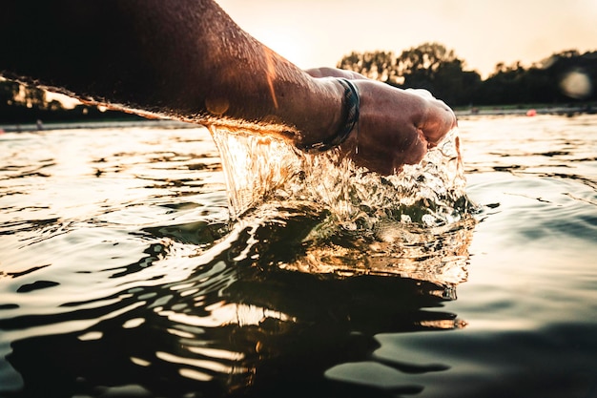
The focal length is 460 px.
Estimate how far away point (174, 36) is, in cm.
37.3
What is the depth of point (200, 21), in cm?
37.7
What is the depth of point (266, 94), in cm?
39.6
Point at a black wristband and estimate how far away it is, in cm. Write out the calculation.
Location: (345, 126)
Edge pixels: (321, 151), (358, 91)
Span in pixels = √((358 - 321)² + (151 - 91)²) = 70 px
True span ≈ 6.5 cm
Depth = focal length × true span / span in pixels = 460 × 6.5 / 70 = 42.7 cm
